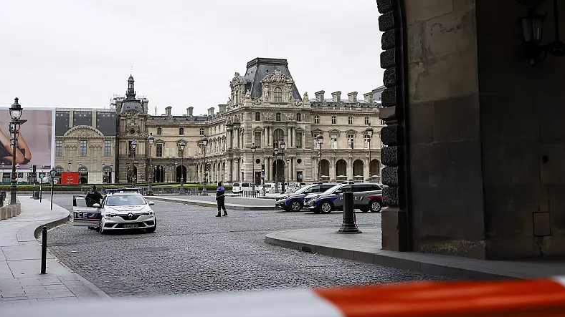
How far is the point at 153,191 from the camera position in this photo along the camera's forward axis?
7504 cm

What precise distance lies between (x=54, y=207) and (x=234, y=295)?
134 ft

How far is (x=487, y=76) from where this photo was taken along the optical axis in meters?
9.78

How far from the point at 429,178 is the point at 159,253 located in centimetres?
577

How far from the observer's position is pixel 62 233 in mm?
21157

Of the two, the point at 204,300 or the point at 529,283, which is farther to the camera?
the point at 529,283

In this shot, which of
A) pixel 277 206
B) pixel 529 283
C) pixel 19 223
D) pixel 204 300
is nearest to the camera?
pixel 204 300

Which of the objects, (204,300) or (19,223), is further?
(19,223)

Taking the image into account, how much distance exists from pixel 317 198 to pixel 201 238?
1640cm

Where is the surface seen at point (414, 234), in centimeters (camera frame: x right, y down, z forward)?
(213, 122, 1134)

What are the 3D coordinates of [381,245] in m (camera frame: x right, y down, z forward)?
(1.77, 1.54, 12.63)

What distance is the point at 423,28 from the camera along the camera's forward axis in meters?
11.1

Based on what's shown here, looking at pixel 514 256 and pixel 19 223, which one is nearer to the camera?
pixel 514 256

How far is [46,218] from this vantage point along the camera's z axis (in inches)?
1060

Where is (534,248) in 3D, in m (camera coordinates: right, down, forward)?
(3.59, 1.28, 9.95)

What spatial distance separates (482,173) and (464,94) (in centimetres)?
120

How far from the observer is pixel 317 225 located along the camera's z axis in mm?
22727

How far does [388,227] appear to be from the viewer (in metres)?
11.7

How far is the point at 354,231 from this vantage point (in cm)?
1664

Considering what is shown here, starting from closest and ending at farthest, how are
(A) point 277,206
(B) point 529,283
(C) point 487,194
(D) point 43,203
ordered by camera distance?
(B) point 529,283, (C) point 487,194, (A) point 277,206, (D) point 43,203

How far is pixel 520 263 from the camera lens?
30.5 ft

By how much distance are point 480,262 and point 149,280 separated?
4.53 meters

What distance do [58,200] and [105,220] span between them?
118ft
